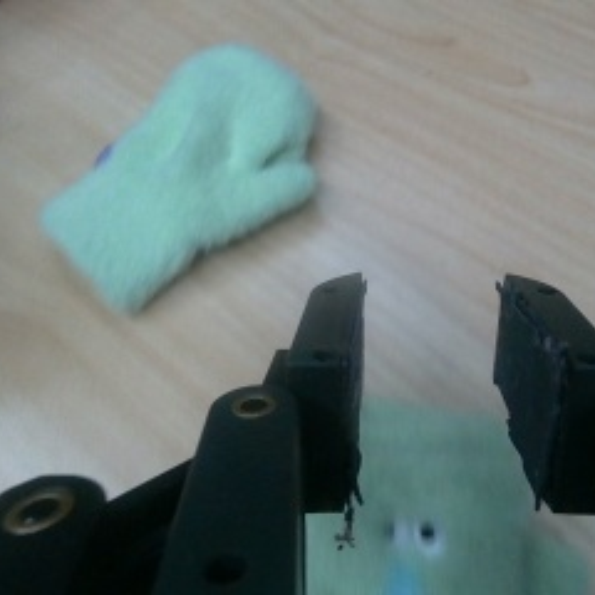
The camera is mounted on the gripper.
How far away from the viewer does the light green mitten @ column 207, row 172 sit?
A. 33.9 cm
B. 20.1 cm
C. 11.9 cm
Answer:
B.
